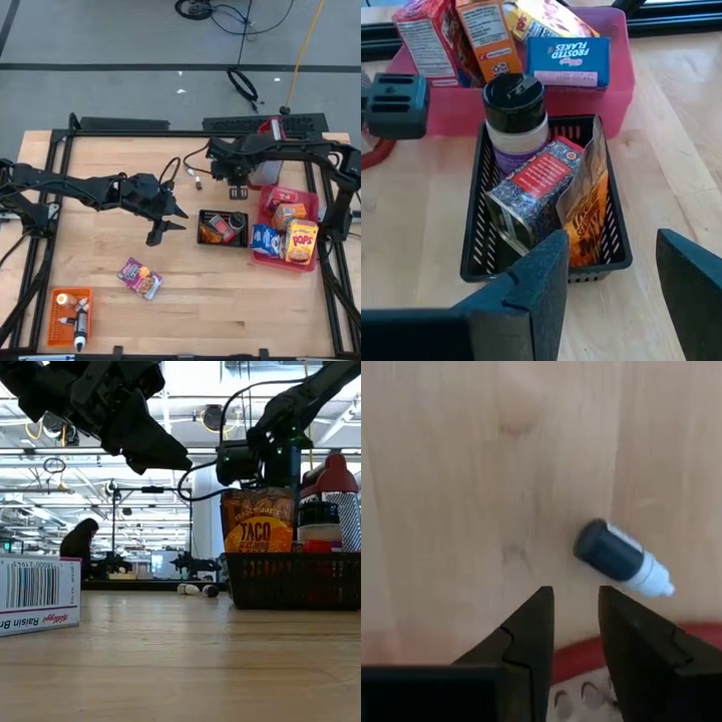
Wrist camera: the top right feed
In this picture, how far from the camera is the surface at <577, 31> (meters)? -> Roughly 0.393 meters.
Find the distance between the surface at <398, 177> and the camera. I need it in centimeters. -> Roughly 34.4 centimeters.
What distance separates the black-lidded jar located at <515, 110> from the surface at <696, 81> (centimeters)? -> Roughly 30.4 centimeters.
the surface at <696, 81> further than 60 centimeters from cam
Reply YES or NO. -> NO.
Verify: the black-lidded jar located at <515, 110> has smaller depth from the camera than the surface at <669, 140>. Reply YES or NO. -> YES.
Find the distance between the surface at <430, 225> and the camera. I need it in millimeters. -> Roughly 304 millimeters.
